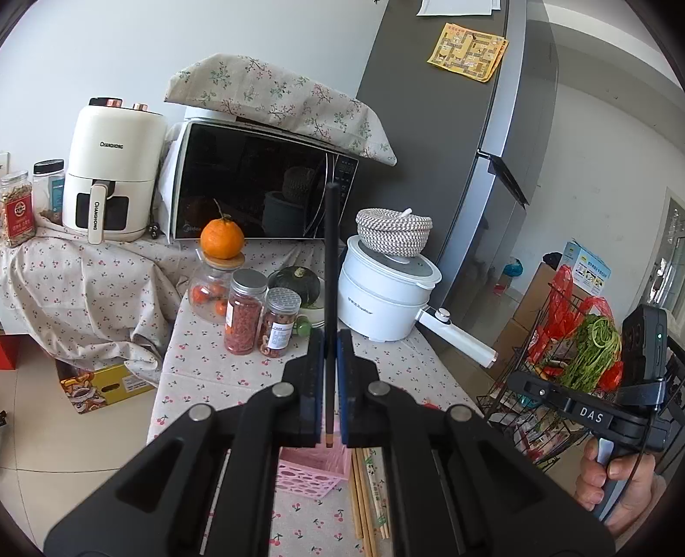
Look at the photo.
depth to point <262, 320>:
43cm
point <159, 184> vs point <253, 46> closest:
point <159, 184>
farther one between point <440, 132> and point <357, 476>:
point <440, 132>
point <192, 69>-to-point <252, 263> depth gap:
38cm
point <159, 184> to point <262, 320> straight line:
40cm
